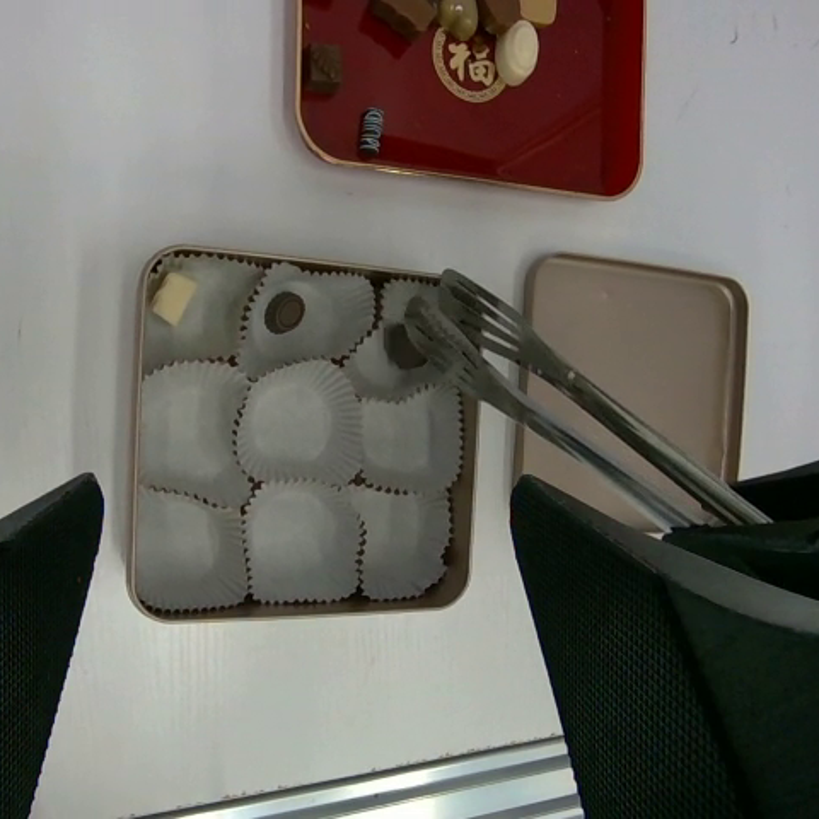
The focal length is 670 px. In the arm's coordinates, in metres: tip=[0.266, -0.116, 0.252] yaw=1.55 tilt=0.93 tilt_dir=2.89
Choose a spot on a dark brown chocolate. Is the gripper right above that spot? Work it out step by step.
Dark brown chocolate: pixel (325, 58)
Where the gripper would land: (187, 454)
Gap right in the image ≈ 0.076 m
Gap up in the image ≈ 0.226 m
Image right, in the arm's axes = (cos(yaw), sin(yaw)) = (cos(1.55), sin(1.55)) = (0.021, 1.000)
Image up, in the arm's axes = (-sin(yaw), cos(yaw)) = (-1.000, 0.021)
Move = gap right × image right + gap up × image up = 0.076 × (0.021, 1.000) + 0.226 × (-1.000, 0.021) = (-0.224, 0.081) m
Target = tip + move = (0.266, -0.116) + (-0.224, 0.081) = (0.042, -0.035) m
Distance to move = √((-0.224)² + 0.081²) = 0.238 m
Lined up (within 0.02 m)? 0.238 ≥ 0.02, so no
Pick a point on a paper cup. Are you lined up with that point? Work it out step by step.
Paper cup: pixel (302, 528)
Where the gripper would land: (187, 454)
Gap right in the image ≈ 0.062 m
Gap up in the image ≈ -0.042 m
Image right, in the arm's axes = (cos(yaw), sin(yaw)) = (cos(1.55), sin(1.55)) = (0.021, 1.000)
Image up, in the arm's axes = (-sin(yaw), cos(yaw)) = (-1.000, 0.021)
Move = gap right × image right + gap up × image up = 0.062 × (0.021, 1.000) + (-0.042) × (-1.000, 0.021) = (0.043, 0.061) m
Target = tip + move = (0.266, -0.116) + (0.043, 0.061) = (0.309, -0.055) m
Distance to move = √(0.043² + 0.061²) = 0.075 m
Lined up (within 0.02 m)? 0.075 ≥ 0.02, so no
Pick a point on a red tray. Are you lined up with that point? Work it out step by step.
Red tray: pixel (563, 132)
Where the gripper would land: (187, 454)
Gap right in the image ≈ 0.247 m
Gap up in the image ≈ 0.210 m
Image right, in the arm's axes = (cos(yaw), sin(yaw)) = (cos(1.55), sin(1.55)) = (0.021, 1.000)
Image up, in the arm's axes = (-sin(yaw), cos(yaw)) = (-1.000, 0.021)
Move = gap right × image right + gap up × image up = 0.247 × (0.021, 1.000) + 0.210 × (-1.000, 0.021) = (-0.205, 0.251) m
Target = tip + move = (0.266, -0.116) + (-0.205, 0.251) = (0.061, 0.135) m
Distance to move = √((-0.205)² + 0.251²) = 0.324 m
Lined up (within 0.02 m)? 0.324 ≥ 0.02, so no
